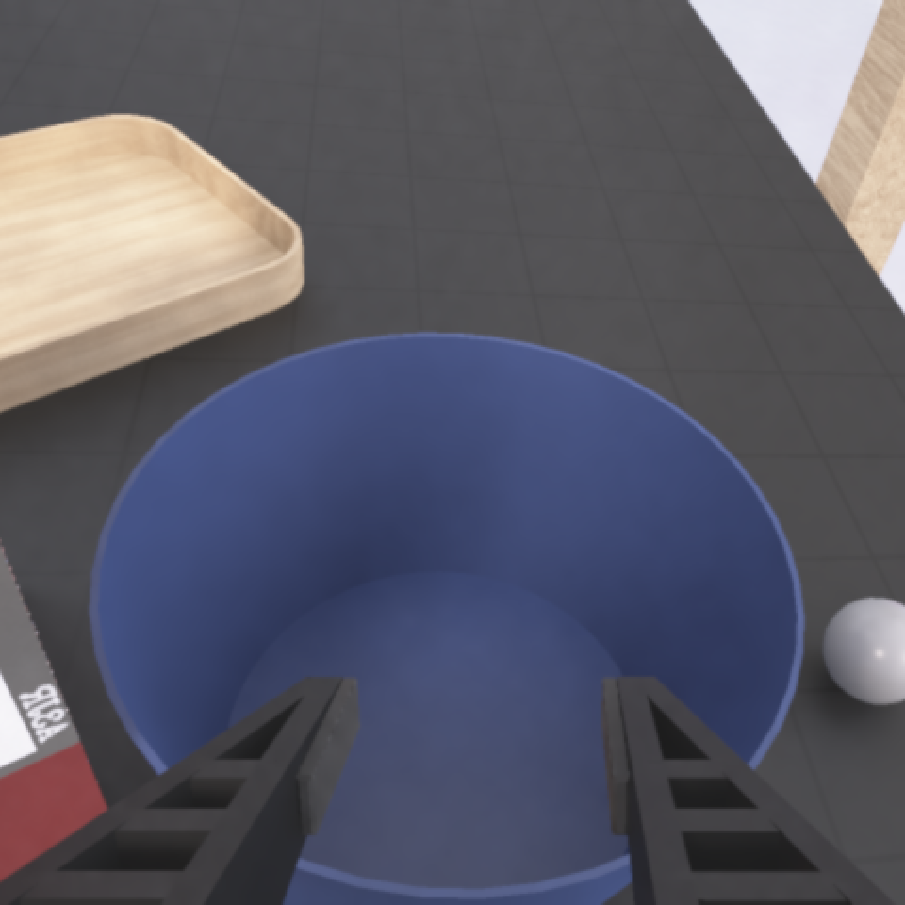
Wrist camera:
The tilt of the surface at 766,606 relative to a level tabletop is 81°.
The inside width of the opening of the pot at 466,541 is 5.6in.
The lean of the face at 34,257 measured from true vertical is 90°.
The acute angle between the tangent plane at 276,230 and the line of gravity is 1°.
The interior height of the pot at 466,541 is 3.2in.
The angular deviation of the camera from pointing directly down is 46°.
